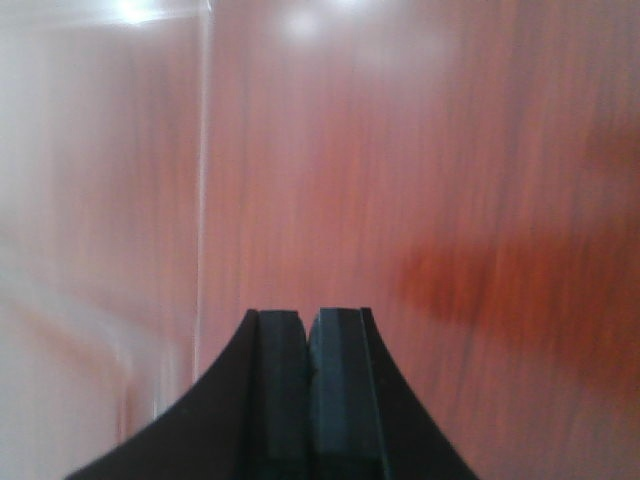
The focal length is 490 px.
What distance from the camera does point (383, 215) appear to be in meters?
0.143

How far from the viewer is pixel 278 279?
0.169 meters

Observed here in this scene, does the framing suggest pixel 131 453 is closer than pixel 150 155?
Yes

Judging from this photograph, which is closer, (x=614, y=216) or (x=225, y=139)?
(x=614, y=216)

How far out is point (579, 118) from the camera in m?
0.112

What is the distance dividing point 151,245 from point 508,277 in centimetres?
13.9

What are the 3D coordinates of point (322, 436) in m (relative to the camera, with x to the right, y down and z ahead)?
(0.002, 0.033, 0.076)

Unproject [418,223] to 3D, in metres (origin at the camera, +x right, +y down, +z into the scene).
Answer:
(0.031, 0.002, 0.137)

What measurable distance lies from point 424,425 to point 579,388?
2.61 inches

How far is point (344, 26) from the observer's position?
139 mm

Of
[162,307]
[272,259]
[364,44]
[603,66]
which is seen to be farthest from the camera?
[162,307]

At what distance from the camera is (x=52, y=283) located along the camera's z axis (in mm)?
245

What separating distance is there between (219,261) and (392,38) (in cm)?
9.9

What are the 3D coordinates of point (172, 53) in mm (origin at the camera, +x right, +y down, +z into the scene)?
(-48, -59, 178)

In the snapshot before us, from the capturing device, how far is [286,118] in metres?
0.157

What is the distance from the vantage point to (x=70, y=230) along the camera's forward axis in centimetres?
23.3

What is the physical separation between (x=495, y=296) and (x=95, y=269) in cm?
17.6

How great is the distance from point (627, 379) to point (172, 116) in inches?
6.37

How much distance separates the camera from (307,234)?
15.9cm

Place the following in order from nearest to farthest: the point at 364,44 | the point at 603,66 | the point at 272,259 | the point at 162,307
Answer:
1. the point at 603,66
2. the point at 364,44
3. the point at 272,259
4. the point at 162,307

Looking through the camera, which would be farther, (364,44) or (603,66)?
(364,44)

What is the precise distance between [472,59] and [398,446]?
93mm

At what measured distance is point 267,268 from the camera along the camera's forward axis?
17.1 centimetres
